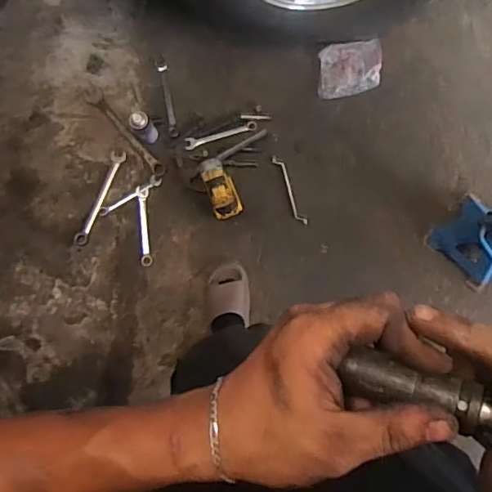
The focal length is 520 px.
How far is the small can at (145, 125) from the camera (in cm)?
143.5
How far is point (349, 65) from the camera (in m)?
1.452
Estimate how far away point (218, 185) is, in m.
1.308
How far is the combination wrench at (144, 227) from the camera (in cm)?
148.1
